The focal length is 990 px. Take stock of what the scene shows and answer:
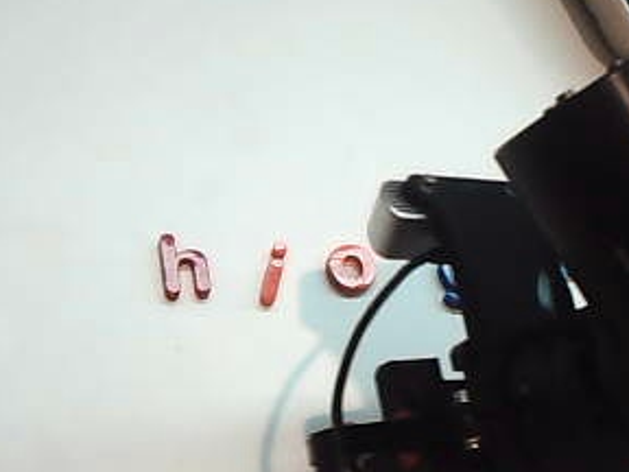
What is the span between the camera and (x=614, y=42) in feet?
1.967

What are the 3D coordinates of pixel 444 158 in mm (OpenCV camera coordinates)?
(71, -43, 542)

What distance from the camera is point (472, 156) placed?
0.548 m

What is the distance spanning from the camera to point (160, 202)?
1.606 feet

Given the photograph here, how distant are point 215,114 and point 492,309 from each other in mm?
229

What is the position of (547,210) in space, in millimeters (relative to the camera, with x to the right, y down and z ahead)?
(64, -7, 269)

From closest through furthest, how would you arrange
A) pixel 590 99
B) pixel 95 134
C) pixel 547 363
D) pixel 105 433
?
1. pixel 590 99
2. pixel 547 363
3. pixel 105 433
4. pixel 95 134

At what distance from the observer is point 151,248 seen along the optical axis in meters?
0.477

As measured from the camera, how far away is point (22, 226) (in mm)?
468

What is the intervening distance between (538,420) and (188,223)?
23.0 cm

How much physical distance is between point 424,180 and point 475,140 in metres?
0.199

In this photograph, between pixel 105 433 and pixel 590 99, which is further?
pixel 105 433

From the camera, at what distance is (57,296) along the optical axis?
45.5 cm

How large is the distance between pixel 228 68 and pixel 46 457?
0.734ft

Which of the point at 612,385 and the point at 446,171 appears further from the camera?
the point at 446,171

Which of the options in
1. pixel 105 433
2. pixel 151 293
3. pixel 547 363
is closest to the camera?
pixel 547 363

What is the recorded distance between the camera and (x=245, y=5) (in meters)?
0.561

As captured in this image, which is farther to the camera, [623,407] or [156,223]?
[156,223]

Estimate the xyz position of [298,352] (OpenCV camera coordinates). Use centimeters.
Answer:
(-0.8, 5.5, 46.7)

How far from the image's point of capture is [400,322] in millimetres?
486

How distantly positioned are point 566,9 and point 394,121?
0.159m

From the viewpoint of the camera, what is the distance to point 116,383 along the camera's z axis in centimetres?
44.2

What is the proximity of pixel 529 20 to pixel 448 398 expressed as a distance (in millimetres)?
342
